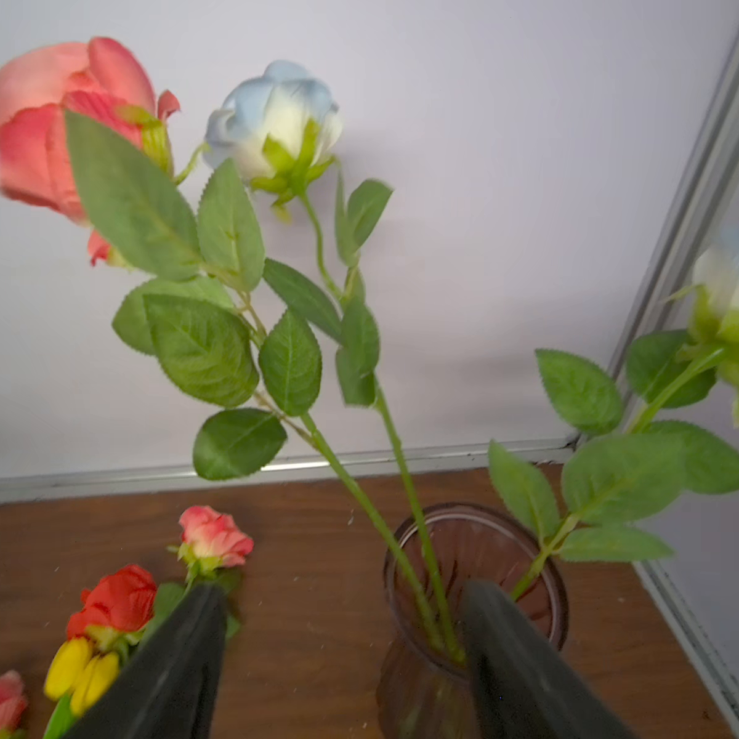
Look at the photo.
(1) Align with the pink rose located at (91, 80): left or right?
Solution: left
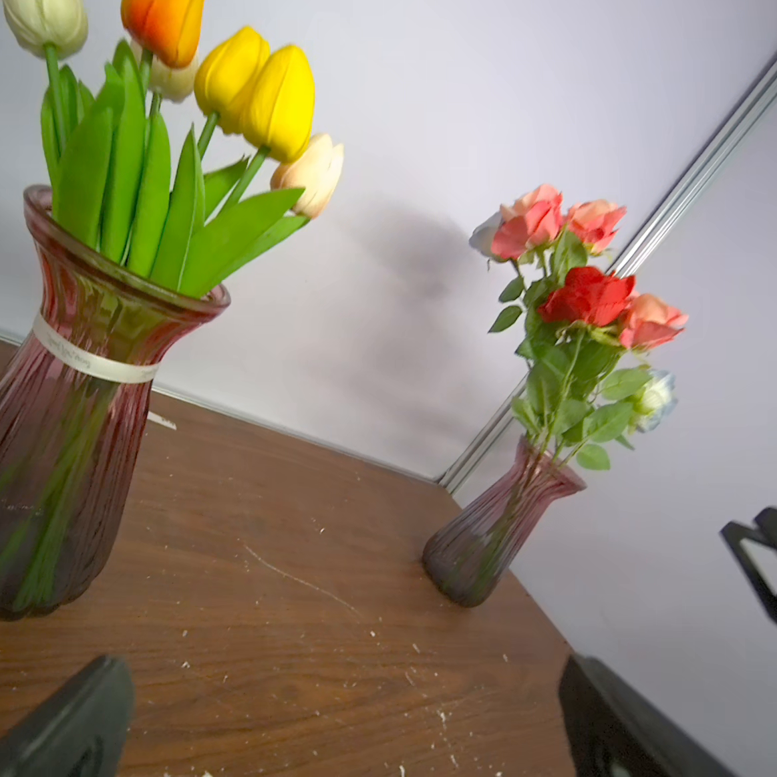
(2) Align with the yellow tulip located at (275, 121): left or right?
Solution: left
